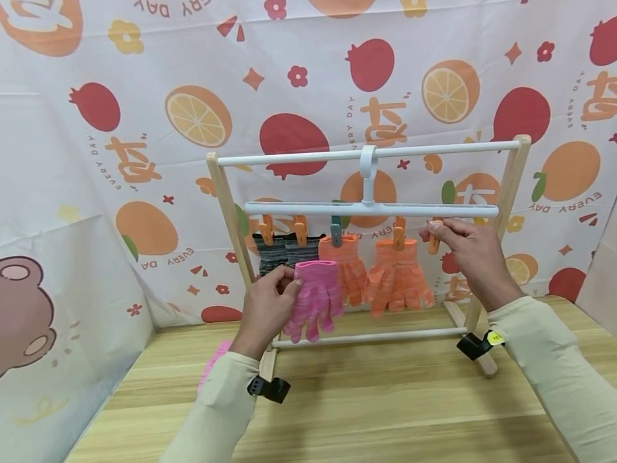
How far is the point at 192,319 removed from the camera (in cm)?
74.5

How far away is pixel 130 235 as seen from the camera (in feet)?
2.038

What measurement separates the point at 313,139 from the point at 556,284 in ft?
2.331

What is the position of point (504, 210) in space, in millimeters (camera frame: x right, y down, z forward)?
(310, -36, 449)

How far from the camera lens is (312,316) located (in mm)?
504

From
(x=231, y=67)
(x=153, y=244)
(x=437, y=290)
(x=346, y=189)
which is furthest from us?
(x=437, y=290)

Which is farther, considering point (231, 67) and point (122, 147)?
point (122, 147)

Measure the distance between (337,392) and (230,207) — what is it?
0.401 m

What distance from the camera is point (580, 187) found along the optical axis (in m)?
0.577

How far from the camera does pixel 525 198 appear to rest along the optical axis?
1.971 ft

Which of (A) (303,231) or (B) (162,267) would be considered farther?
(B) (162,267)

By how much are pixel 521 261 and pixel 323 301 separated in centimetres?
50.9

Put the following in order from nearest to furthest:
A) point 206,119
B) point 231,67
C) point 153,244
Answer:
point 231,67 < point 206,119 < point 153,244

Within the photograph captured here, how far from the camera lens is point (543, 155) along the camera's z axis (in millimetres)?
558

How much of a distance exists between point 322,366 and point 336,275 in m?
0.240

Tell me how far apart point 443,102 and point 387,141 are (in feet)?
0.374

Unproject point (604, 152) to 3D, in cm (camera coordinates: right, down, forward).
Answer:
(57.6, -17.1, 53.5)

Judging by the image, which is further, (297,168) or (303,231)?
(297,168)

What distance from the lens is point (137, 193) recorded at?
57.7 cm

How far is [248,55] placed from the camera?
44.8 centimetres

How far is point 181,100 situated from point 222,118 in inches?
2.60

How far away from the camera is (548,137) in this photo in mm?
538

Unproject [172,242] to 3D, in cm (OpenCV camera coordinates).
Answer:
(-26.8, 2.5, 63.2)
